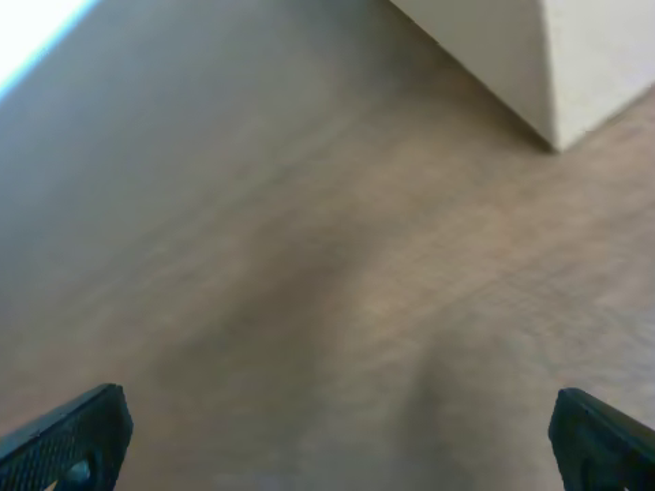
Prompt: Estimate the camera's range to the spot at pixel (279, 255). Report lengths in inches.
Response: The distance from the camera to the spot at pixel (279, 255) is 9 inches.

Prompt: For this image, determine the depth of the spot at pixel (289, 86). Report lengths in inches.
Response: In this image, the depth of the spot at pixel (289, 86) is roughly 11 inches.

Prompt: please estimate depth for the spot at pixel (62, 377)
Report lengths in inches.
Response: Along the camera's viewing axis, the spot at pixel (62, 377) is 11 inches out.

Prompt: Depth reading at the spot at pixel (556, 373), in inches?
Response: The camera sees the spot at pixel (556, 373) at a depth of 6 inches.

Prompt: Which object has the greater depth, the spot at pixel (96, 67) or the spot at pixel (180, 93)?
Response: Seen from the camera, of the spot at pixel (96, 67) and the spot at pixel (180, 93) the further one is the spot at pixel (96, 67).

Prompt: Length of the straight line joining the spot at pixel (556, 373) and the spot at pixel (289, 86), in inches?
Response: Measured point to point, the spot at pixel (556, 373) and the spot at pixel (289, 86) are 9 inches apart.

Prompt: What's the distance to the spot at pixel (532, 443) from the camera position, in inches?
Response: The spot at pixel (532, 443) sits 6 inches from the camera.

